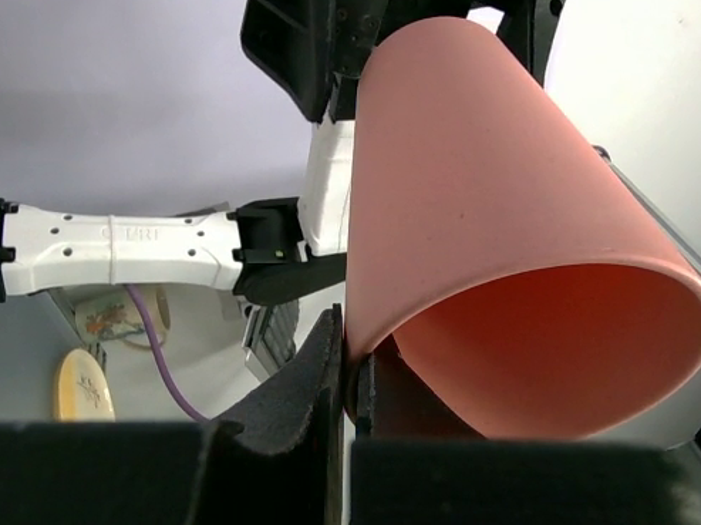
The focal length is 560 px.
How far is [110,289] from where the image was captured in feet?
3.27

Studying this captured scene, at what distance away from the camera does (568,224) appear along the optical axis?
0.331ft

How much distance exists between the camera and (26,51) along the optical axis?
654 mm

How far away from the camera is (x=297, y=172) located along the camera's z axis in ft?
2.83

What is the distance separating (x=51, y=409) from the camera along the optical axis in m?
0.81

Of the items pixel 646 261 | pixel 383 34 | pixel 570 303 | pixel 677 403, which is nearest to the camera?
pixel 646 261

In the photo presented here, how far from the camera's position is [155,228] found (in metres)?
0.51

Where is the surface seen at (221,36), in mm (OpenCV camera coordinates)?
(-159, -280, 691)

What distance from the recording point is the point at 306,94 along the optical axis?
200 millimetres

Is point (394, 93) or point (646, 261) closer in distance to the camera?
point (646, 261)

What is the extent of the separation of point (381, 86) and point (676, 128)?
1.16 meters

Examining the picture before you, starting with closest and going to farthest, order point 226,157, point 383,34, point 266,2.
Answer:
point 266,2 → point 383,34 → point 226,157

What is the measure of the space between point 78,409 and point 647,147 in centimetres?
116.1

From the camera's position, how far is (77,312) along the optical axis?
98.1cm

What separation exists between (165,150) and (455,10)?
0.60 m

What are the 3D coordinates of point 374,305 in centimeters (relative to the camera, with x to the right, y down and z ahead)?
(0.5, 0.8, 11.1)

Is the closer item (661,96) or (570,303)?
(570,303)

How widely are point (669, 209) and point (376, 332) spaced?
1.40 meters

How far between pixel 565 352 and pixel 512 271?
0.249 ft

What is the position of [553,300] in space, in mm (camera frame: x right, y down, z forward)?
(62, 12, 167)

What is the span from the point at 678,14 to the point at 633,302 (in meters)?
1.02

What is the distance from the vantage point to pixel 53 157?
2.462 feet

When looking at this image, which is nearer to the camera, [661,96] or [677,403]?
[661,96]
